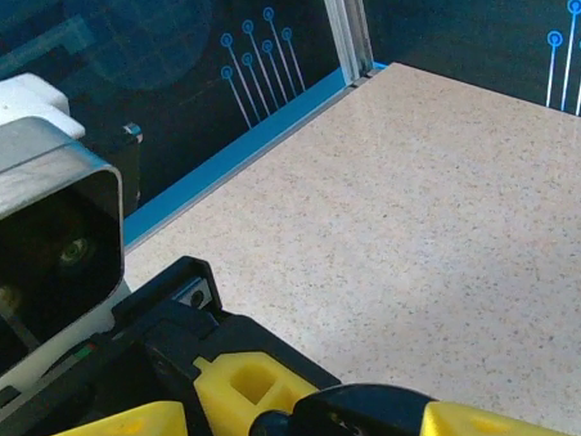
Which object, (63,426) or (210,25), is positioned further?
(210,25)

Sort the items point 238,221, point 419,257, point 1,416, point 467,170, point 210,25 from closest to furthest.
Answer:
1. point 1,416
2. point 419,257
3. point 467,170
4. point 238,221
5. point 210,25

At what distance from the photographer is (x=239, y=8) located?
69.1 cm

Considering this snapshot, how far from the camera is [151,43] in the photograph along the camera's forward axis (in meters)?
0.637

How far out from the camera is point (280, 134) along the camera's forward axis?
30.30 inches

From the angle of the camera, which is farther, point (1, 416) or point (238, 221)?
point (238, 221)

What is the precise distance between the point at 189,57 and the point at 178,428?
0.650m

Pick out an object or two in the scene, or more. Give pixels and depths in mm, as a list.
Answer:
- case (379, 434): 96 mm

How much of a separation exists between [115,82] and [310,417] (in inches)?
23.80

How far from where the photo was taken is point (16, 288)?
96 mm

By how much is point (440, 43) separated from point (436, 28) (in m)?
0.019

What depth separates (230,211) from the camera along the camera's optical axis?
2.091ft

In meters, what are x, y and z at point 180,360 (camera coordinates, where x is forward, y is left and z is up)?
(0.130, 0.029, -0.037)

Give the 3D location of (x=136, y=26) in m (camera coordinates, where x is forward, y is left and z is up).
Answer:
(0.618, 0.186, 0.231)

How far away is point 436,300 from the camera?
0.460 metres

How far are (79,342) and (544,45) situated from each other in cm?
59.2

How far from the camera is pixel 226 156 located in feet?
2.479

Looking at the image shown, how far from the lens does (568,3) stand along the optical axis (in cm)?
51.8
